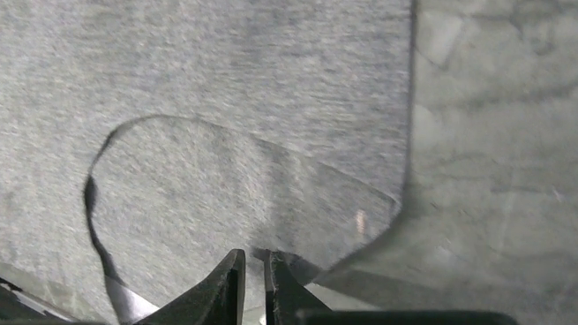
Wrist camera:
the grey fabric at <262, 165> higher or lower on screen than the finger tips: higher
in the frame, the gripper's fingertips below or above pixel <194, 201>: below
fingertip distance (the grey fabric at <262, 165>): 3.8 centimeters
